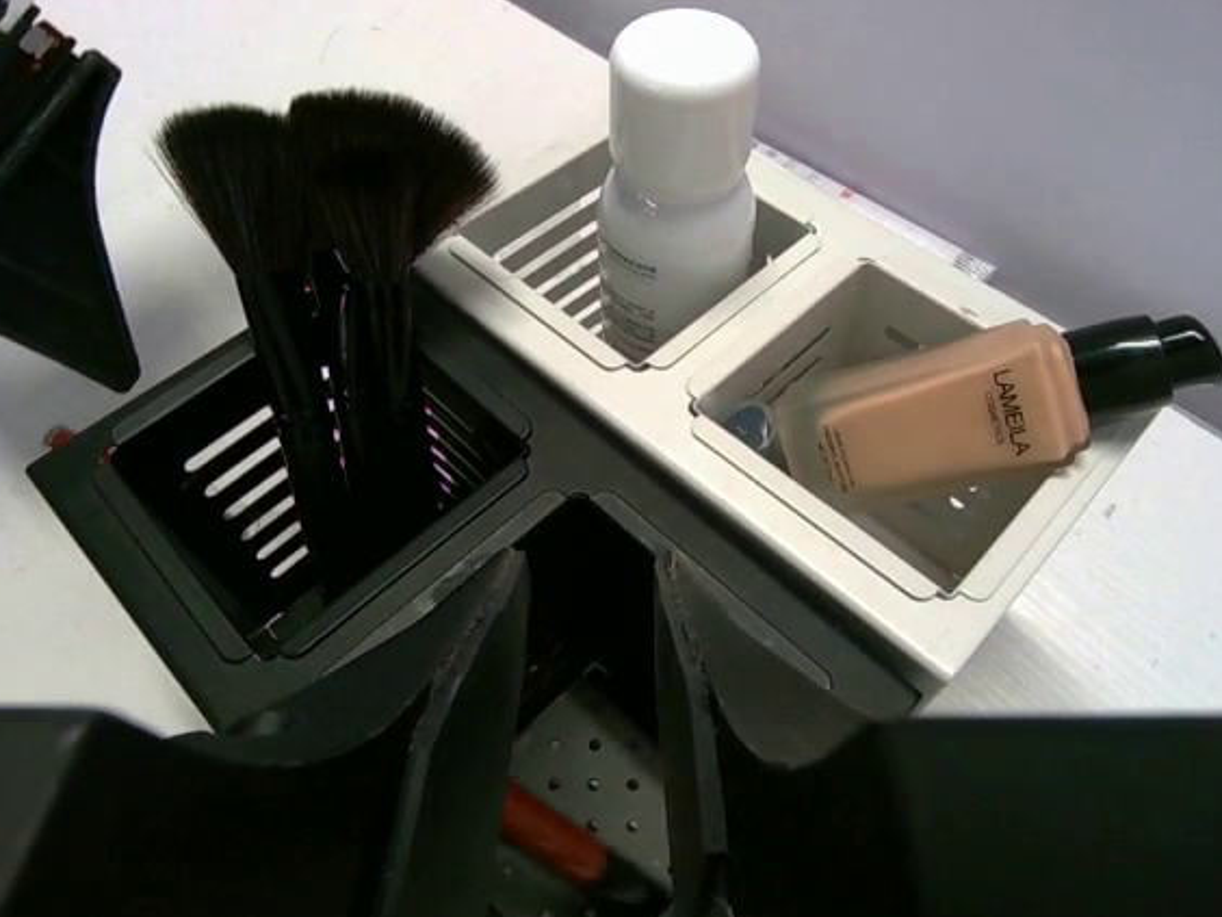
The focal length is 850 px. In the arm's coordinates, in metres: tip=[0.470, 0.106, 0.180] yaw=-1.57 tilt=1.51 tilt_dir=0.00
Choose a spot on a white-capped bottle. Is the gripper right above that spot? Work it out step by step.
White-capped bottle: at (683, 63)
Spot straight below the gripper: (605, 794)
Error right in the picture ≈ 0.019 m
Error up in the picture ≈ 0.116 m
Picture right, in the arm's axes = (cos(yaw), sin(yaw)) = (cos(-1.57), sin(-1.57)) = (0.001, -1.000)
Picture up, in the arm's axes = (-sin(yaw), cos(yaw)) = (1.000, 0.001)
Move = error right · picture right + error up · picture up = 0.019 · (0.001, -1.000) + 0.116 · (1.000, 0.001) = (0.116, -0.019) m
Goal = tip + move = (0.470, 0.106) + (0.116, -0.019) = (0.586, 0.087) m
Distance to move = √(0.116² + (-0.019)²) = 0.118 m
Lined up (within 0.02 m)? 0.118 ≥ 0.02, so no
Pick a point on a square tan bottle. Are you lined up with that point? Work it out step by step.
Square tan bottle: at (1006, 399)
Spot straight below the gripper: (605, 794)
Error right in the picture ≈ 0.093 m
Error up in the picture ≈ 0.054 m
Picture right, in the arm's axes = (cos(yaw), sin(yaw)) = (cos(-1.57), sin(-1.57)) = (0.001, -1.000)
Picture up, in the arm's axes = (-sin(yaw), cos(yaw)) = (1.000, 0.001)
Move = error right · picture right + error up · picture up = 0.093 · (0.001, -1.000) + 0.054 · (1.000, 0.001) = (0.054, -0.093) m
Goal = tip + move = (0.470, 0.106) + (0.054, -0.093) = (0.524, 0.013) m
Distance to move = √(0.054² + (-0.093)²) = 0.108 m
Lined up (within 0.02 m)? 0.108 ≥ 0.02, so no
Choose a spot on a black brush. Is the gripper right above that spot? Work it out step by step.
Black brush: at (226, 155)
Spot straight below the gripper: (605, 794)
Error right in the picture ≈ -0.088 m
Error up in the picture ≈ 0.101 m
Picture right, in the arm's axes = (cos(yaw), sin(yaw)) = (cos(-1.57), sin(-1.57)) = (0.001, -1.000)
Picture up, in the arm's axes = (-sin(yaw), cos(yaw)) = (1.000, 0.001)
Move = error right · picture right + error up · picture up = -0.088 · (0.001, -1.000) + 0.101 · (1.000, 0.001) = (0.101, 0.088) m
Goal = tip + move = (0.470, 0.106) + (0.101, 0.088) = (0.571, 0.194) m
Distance to move = √(0.101² + 0.088²) = 0.134 m
Lined up (within 0.02 m)? 0.134 ≥ 0.02, so no
